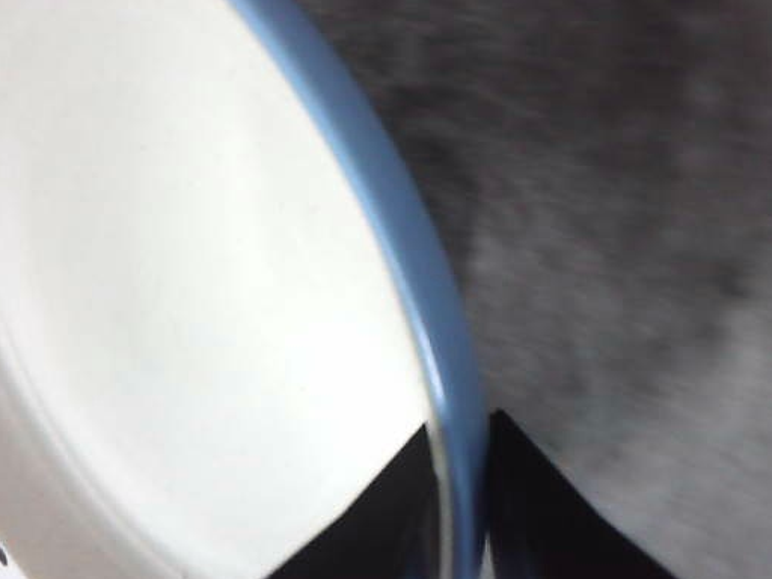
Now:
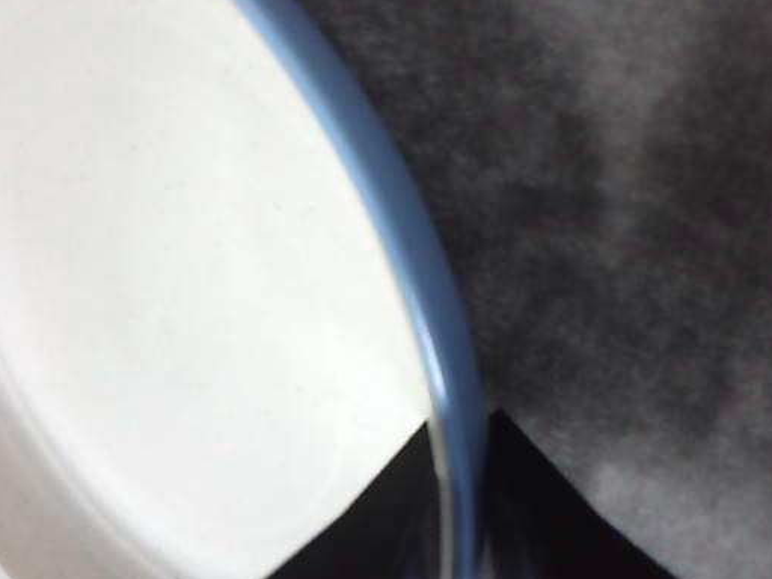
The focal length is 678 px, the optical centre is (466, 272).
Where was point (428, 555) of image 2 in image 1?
on the gripper
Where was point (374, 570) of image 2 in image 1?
on the gripper
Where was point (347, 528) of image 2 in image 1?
on the gripper
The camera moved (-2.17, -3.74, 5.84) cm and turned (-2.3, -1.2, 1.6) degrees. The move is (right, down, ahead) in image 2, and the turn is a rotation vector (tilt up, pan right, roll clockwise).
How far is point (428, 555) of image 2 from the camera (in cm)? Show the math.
In image 1: it moves with the camera, so can't triangulate
Depth by eye ≈ 9.3 cm
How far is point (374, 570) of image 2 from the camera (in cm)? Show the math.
In image 1: it moves with the camera, so can't triangulate
Depth by eye ≈ 7.4 cm
